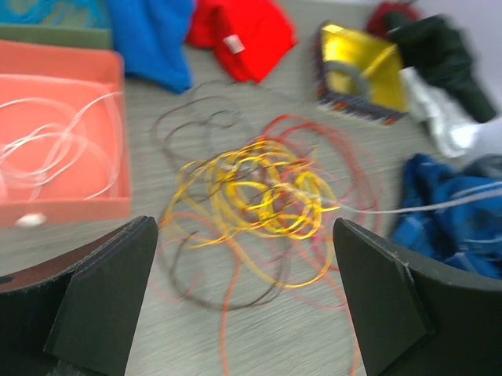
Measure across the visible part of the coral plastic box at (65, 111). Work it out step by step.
True size ~ 20.3 cm
Edges: (65, 48), (65, 222)
Size in pixels = 222 - 48 = 174 px
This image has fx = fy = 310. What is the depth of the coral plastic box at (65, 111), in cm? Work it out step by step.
Distance = focal length * true size / size in pixels = 310 * 20.3 / 174 = 36.2 cm
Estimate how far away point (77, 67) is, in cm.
38.1
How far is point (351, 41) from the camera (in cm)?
60.3
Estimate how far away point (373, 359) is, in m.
0.105
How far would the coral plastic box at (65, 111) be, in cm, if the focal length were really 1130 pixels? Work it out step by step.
Distance = focal length * true size / size in pixels = 1130 * 20.3 / 174 = 131.8 cm
